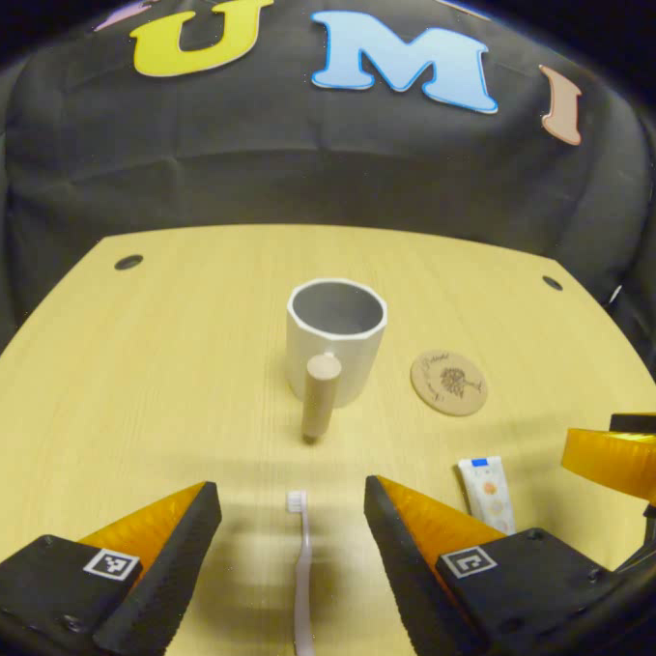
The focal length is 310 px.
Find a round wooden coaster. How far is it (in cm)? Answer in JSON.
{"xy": [449, 383], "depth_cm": 35.2}
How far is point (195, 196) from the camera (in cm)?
63.4
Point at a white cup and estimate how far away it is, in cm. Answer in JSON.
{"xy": [335, 338], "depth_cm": 25.8}
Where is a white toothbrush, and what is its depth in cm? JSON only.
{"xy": [301, 570], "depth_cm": 20.2}
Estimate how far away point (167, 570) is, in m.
0.069
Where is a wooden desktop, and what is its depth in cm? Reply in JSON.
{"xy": [130, 386], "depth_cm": 34.4}
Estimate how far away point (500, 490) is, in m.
0.231
